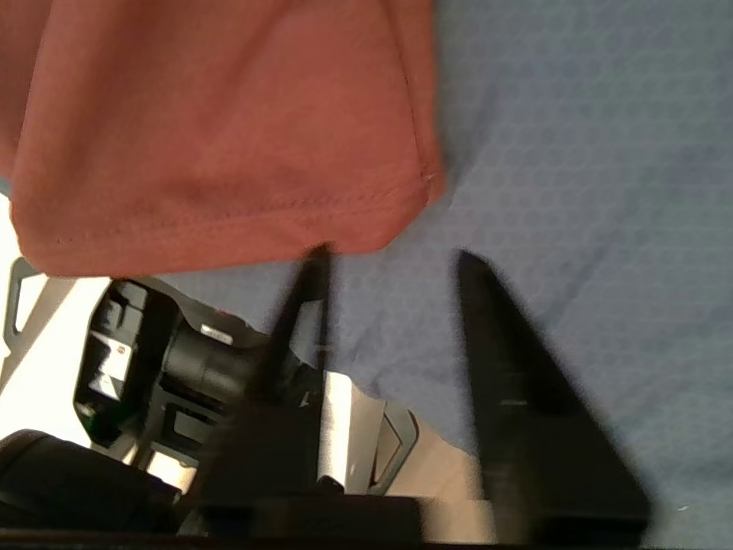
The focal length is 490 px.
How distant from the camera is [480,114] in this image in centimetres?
18.1

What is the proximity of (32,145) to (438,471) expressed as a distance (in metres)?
0.996

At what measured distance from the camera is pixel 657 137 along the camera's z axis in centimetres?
17.5

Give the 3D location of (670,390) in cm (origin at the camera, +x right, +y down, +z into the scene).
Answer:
(12.9, 4.9, 21.0)

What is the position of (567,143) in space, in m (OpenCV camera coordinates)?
(0.073, -0.048, 0.180)

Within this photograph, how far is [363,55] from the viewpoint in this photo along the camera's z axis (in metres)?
0.164

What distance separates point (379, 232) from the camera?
0.187 metres

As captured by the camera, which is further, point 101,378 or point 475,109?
point 101,378

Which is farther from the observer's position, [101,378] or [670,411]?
[101,378]

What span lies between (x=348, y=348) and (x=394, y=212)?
0.088 meters

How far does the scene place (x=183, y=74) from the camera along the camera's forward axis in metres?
0.174

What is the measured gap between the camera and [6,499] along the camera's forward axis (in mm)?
326

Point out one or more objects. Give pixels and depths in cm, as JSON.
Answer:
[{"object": "shorts", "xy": [220, 152], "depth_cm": 18.6}]

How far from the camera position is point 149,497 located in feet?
1.306

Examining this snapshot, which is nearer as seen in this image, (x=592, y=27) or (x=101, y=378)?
(x=592, y=27)

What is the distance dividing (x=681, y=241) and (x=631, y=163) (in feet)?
0.121

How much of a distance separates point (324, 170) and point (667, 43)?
123mm

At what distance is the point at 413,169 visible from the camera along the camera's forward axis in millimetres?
175
